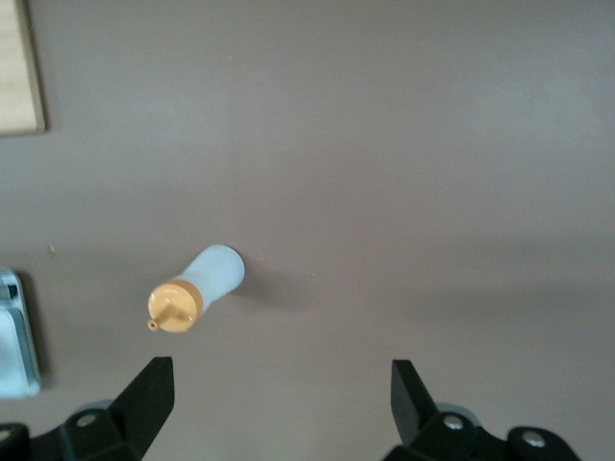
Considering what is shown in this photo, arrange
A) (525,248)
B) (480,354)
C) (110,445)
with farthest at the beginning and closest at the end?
(480,354) > (525,248) > (110,445)

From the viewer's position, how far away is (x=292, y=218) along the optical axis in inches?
20.29

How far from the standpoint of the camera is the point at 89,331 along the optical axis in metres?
0.580

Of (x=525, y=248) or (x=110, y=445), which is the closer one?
(x=110, y=445)

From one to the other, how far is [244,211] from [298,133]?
130 mm

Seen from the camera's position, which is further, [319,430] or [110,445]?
[319,430]

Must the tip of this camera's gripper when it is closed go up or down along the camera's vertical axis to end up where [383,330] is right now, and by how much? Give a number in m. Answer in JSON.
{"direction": "down", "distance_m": 0.082}

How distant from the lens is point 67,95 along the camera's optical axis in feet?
1.690

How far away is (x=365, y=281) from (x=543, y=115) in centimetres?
31.0

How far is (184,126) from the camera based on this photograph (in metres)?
0.507

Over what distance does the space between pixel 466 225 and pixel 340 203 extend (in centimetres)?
17.0

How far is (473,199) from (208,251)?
1.191 ft

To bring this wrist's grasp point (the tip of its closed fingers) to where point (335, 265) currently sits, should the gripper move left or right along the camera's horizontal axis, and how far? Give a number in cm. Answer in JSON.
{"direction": "right", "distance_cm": 4.7}

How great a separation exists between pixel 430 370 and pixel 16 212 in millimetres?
657

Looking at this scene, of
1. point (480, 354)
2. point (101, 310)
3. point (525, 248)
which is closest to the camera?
point (525, 248)

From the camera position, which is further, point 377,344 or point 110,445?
point 377,344

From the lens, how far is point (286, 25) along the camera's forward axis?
0.471 meters

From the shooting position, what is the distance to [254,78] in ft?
1.596

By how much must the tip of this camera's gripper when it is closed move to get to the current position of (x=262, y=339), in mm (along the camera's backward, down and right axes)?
(-389, 100, -59)

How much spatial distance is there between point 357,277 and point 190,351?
0.282 metres

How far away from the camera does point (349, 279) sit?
0.523 metres

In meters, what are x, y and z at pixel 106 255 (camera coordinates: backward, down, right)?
(-0.554, 0.036, -0.305)

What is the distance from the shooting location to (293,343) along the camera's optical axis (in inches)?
21.62

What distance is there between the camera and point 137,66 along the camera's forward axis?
498 millimetres

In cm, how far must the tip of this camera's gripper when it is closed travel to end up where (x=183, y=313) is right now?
25.5

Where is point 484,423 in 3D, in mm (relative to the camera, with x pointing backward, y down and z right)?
(-543, 282, 258)

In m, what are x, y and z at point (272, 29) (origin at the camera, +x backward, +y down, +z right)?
(-0.473, -0.260, -0.048)
